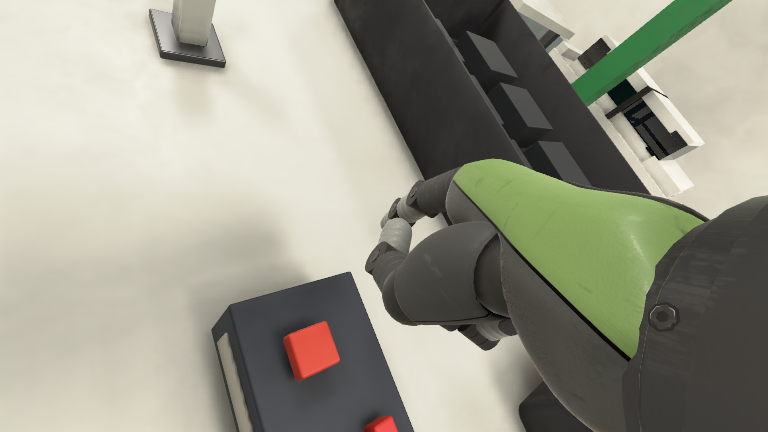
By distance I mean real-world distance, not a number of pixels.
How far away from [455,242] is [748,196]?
4983 millimetres

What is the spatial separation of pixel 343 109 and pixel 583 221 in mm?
417

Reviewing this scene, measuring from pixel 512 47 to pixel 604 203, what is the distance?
0.79 meters

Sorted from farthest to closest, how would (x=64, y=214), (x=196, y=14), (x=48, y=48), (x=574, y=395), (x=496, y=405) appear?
1. (x=496, y=405)
2. (x=196, y=14)
3. (x=48, y=48)
4. (x=64, y=214)
5. (x=574, y=395)

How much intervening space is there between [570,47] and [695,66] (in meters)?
1.70

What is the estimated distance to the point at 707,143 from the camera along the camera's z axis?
11.885ft

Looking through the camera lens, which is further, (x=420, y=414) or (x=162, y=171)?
(x=420, y=414)

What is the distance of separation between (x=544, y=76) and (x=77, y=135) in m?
0.74

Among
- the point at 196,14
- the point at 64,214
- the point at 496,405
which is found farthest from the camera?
the point at 496,405

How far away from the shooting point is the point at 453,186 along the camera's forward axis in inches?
5.13

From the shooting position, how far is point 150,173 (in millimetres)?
272

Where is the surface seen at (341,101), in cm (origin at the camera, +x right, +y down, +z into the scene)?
(-5.7, -15.3, 45.3)

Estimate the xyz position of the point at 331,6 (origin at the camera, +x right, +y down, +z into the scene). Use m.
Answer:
(-0.087, -0.347, 0.562)

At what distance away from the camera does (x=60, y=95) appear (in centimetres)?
26.4

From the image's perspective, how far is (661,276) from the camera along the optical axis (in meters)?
0.05

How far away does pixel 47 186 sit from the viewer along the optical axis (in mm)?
231

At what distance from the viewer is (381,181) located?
16.51 inches

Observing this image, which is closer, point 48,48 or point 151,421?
point 151,421

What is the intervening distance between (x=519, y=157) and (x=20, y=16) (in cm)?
45.9

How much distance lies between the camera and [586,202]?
0.07 meters

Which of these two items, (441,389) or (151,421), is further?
(441,389)

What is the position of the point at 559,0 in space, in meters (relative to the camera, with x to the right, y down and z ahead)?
(2.336, -2.868, 4.517)

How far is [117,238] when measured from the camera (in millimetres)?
239
